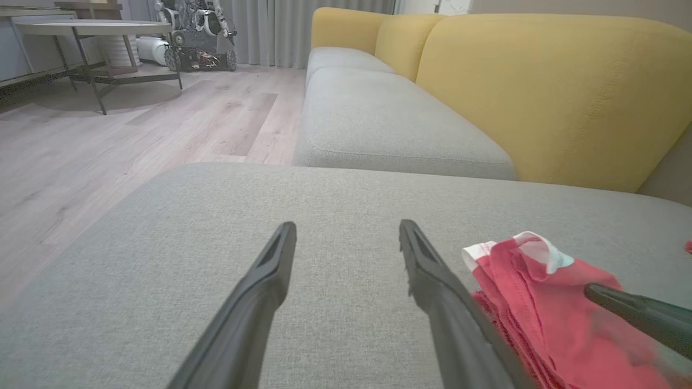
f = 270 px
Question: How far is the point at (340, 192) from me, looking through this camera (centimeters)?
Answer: 37.1 cm.

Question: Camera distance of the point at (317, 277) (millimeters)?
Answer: I'd estimate 244 mm.

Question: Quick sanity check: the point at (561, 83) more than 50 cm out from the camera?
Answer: yep

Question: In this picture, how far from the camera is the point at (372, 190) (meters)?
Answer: It's roughly 0.385 m from the lens.

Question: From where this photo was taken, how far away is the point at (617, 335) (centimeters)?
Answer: Roughly 16.2 cm.

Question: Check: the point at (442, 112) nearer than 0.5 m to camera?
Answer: nope

